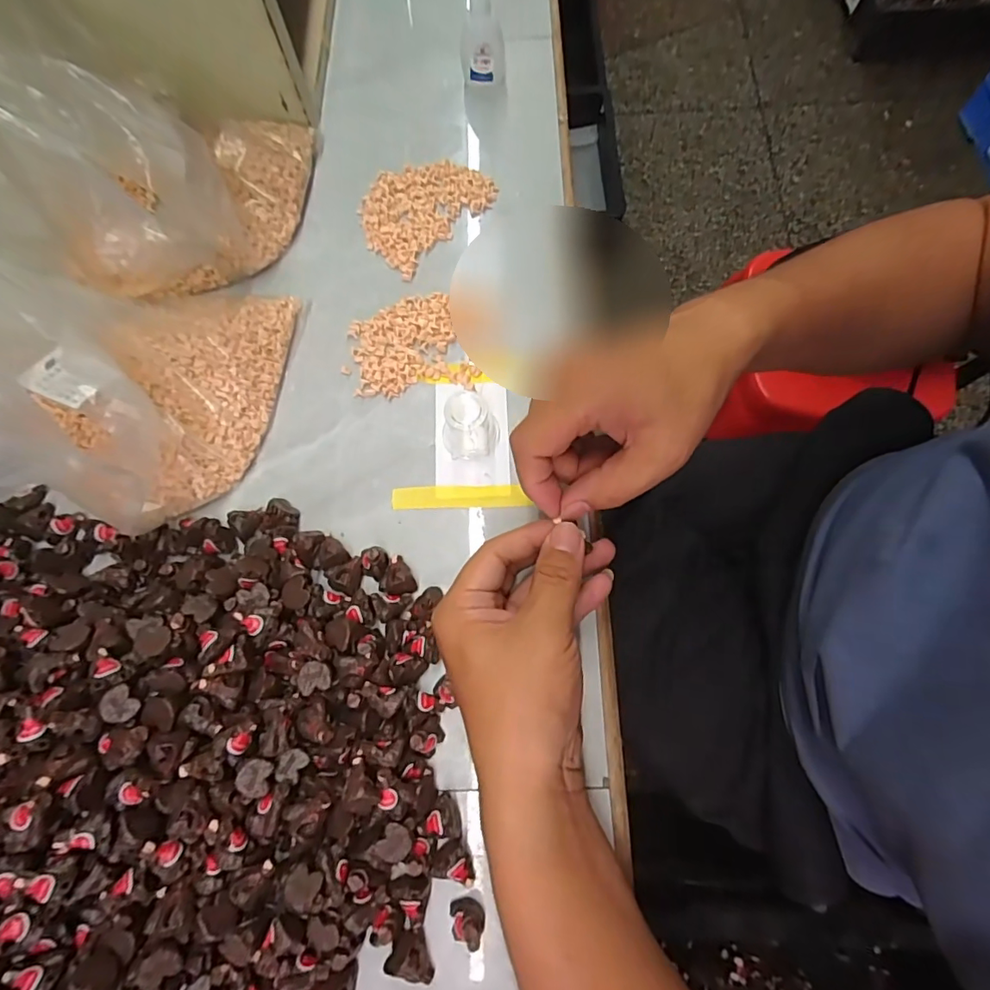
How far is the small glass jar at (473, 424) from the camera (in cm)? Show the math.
Opposite edges: (470, 390), (470, 459)
Real size ≈ 4.5 cm
Size in the image = 459 − 390 = 69 px
Focal length ≈ 520 px
Depth = focal length × real size ÷ size in the image = 520 × 4.5 ÷ 69 = 33.9 cm
